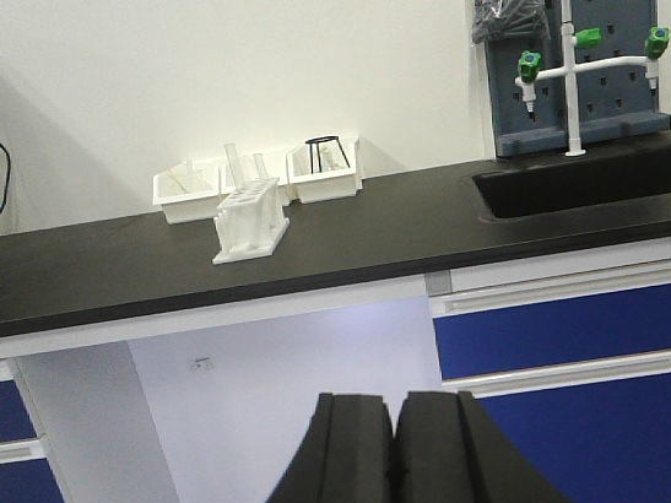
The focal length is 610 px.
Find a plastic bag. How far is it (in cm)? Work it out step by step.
Pixel: (510, 25)
Edge pixels: (474, 22), (546, 22)
Apparent size = 546 − 474 = 72 px
Actual size ≈ 16.2 cm
Distance from the camera = focal length × actual size ÷ apparent size = 610 × 16.2 ÷ 72 = 137.2 cm
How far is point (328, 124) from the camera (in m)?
1.55
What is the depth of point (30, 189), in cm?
162.1
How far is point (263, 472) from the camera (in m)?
1.45
